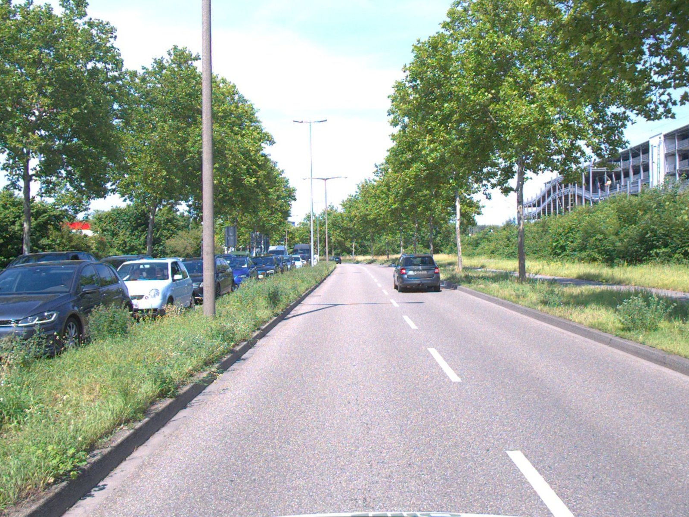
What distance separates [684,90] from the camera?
46.9ft

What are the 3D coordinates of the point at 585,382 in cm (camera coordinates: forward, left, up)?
(801, -281, -137)

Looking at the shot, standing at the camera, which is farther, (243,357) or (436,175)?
(436,175)

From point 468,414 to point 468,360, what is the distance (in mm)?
3280

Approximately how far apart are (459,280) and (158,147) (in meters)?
17.1

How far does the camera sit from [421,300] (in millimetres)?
21337

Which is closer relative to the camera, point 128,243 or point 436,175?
point 436,175

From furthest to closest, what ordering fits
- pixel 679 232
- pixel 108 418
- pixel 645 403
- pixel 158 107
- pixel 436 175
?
pixel 436 175
pixel 158 107
pixel 679 232
pixel 645 403
pixel 108 418

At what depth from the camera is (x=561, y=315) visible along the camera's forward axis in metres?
14.4

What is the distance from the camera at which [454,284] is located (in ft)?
95.4

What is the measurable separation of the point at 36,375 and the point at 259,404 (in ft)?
6.81

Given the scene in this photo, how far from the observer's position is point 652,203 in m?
38.3

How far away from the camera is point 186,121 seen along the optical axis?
141ft

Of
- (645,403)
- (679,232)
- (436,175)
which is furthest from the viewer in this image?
(436,175)

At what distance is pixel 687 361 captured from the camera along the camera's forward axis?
8858 millimetres

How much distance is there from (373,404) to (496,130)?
21861 millimetres

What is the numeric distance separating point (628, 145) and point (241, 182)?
108 ft

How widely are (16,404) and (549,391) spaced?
204 inches

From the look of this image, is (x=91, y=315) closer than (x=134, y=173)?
Yes

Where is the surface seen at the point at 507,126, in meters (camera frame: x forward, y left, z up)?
(24.15, -5.70, 4.40)

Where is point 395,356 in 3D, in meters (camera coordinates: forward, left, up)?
(10.14, -0.75, -1.37)

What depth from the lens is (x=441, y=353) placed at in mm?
10435

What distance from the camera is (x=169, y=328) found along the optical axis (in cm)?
1080
